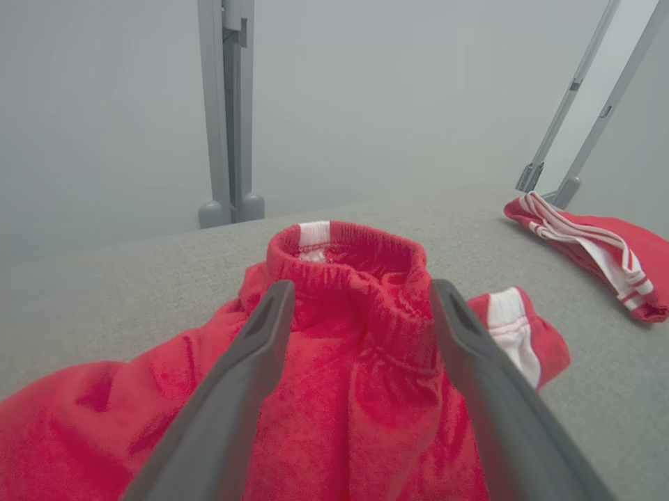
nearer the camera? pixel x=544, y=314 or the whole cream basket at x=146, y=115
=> I'd need a view that shows the whole cream basket, and this one doesn't.
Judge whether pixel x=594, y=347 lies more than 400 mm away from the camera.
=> no
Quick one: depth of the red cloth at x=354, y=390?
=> 115 mm
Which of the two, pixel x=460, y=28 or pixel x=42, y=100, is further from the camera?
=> pixel x=460, y=28
